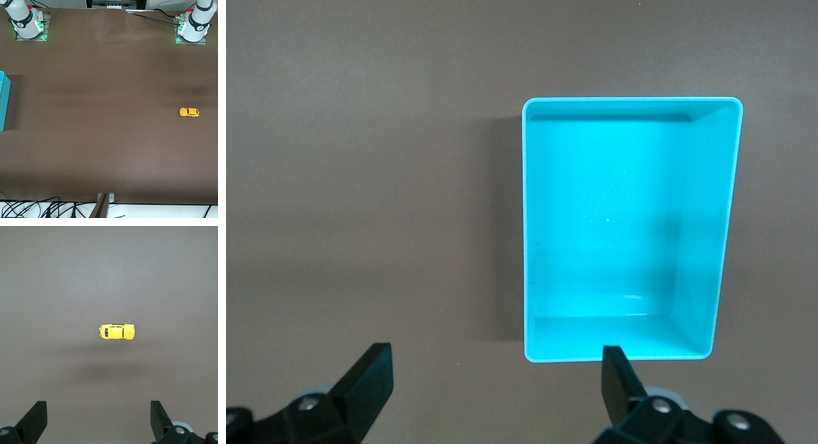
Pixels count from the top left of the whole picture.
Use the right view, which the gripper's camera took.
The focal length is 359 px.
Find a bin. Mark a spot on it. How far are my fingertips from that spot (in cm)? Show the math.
Where the fingertips would meet: pixel (500, 354), depth ≈ 16.4 cm
Bin: pixel (535, 233), depth ≈ 51.2 cm
Ahead = object depth - fingertip depth = 51.2 - 16.4 = 34.8 cm
Right of the fingertips ≈ 2.7 cm
Down from the fingertips ≈ -4.7 cm
Total distance = √(ahead² + right² + down²) = √(34.8² + 2.7² + (-4.7)²) = 35.2 cm
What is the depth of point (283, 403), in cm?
56.9
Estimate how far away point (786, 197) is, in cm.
50.3
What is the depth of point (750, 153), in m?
0.490
